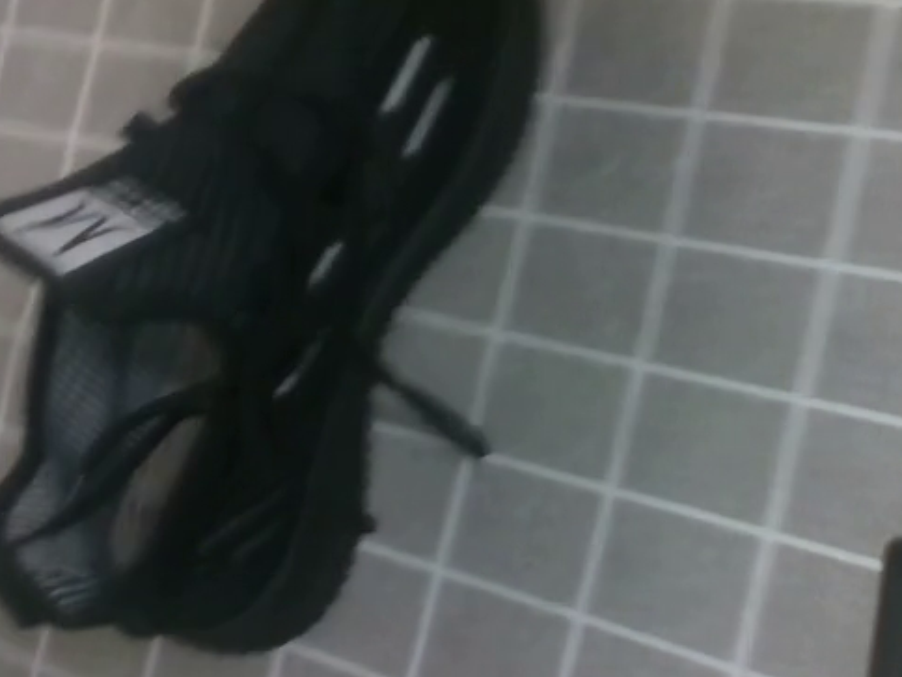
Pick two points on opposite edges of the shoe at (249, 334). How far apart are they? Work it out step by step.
True size ≈ 21.2 cm
Opposite edges: (249, 21), (249, 649)
Size in pixels = 649 − 21 = 628 px
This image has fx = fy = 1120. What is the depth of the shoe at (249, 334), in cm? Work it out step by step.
Distance from the camera = focal length × true size / size in pixels = 1120 × 21.2 / 628 = 37.8 cm
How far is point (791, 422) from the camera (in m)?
0.31
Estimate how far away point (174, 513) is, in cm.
36.1
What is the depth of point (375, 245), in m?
0.36
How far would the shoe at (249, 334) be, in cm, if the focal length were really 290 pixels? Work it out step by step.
Distance from the camera = focal length × true size / size in pixels = 290 × 21.2 / 628 = 9.8 cm
